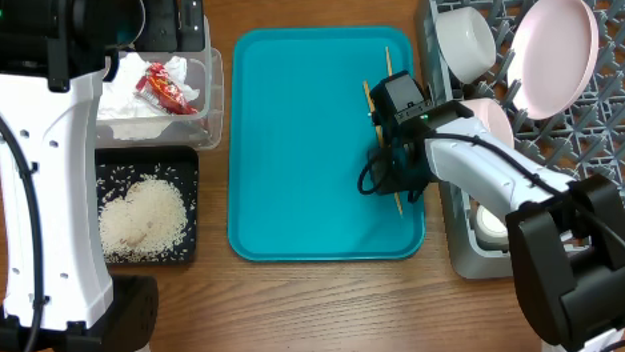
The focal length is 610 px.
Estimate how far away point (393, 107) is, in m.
0.754
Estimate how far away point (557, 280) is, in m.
0.495
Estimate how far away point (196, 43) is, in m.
0.560
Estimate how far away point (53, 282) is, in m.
0.413
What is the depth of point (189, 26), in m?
0.555
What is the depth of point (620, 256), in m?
0.503
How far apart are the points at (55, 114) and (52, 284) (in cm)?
11.9
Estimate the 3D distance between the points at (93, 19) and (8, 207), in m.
0.136
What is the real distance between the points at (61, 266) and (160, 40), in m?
0.227
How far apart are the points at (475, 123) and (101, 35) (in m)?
0.399
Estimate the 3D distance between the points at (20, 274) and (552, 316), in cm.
40.7
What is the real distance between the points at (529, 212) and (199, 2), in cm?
34.3
